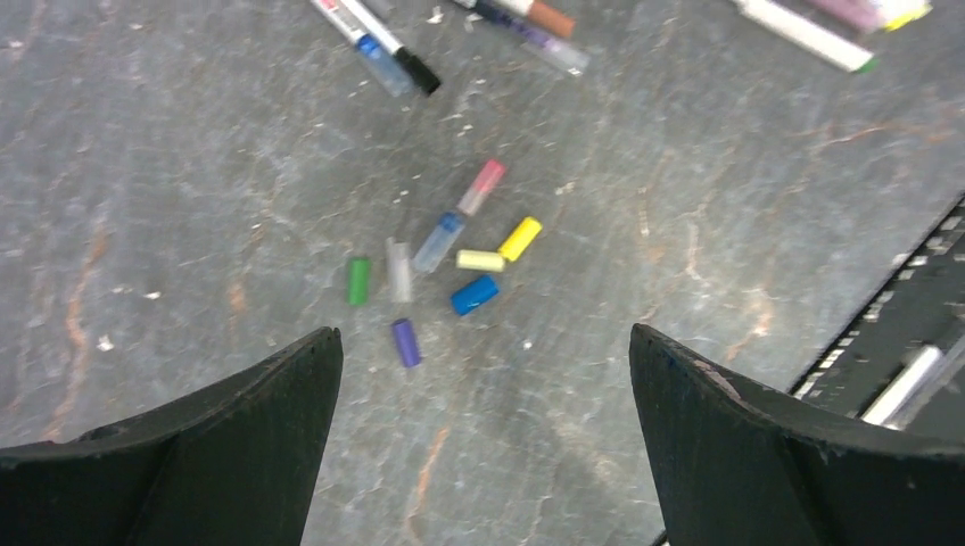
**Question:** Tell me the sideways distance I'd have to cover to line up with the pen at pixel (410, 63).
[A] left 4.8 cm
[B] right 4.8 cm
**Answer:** A

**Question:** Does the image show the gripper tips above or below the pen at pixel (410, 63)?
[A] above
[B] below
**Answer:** B

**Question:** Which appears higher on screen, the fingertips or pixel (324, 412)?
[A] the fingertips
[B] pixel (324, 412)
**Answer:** A

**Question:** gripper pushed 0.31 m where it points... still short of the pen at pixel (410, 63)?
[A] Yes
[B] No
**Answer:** B

